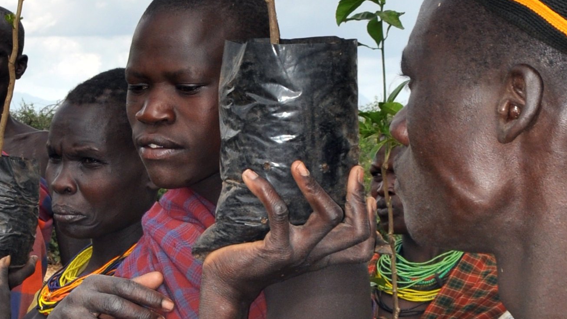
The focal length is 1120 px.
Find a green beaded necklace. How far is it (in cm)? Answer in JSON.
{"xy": [416, 274], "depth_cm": 231.8}
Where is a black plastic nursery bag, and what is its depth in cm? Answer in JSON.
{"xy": [281, 127], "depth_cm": 112.2}
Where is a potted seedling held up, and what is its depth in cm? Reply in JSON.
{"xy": [255, 71], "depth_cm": 112.8}
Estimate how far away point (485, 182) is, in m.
0.96
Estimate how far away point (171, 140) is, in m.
1.36
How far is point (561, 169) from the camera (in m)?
0.92
